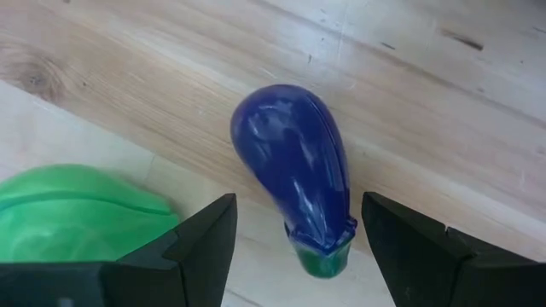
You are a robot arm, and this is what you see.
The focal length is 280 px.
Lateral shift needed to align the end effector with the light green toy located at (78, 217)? Approximately 7.3 cm left.
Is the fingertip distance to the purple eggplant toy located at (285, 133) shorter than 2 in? yes
